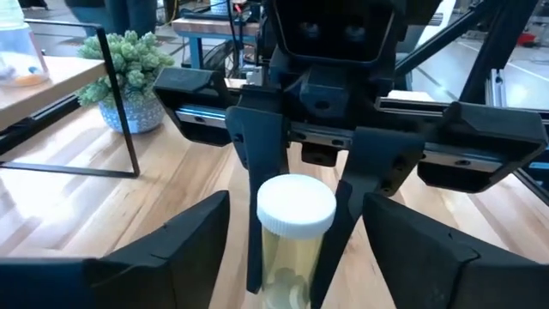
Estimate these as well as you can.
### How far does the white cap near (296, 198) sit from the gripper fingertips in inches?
0.6

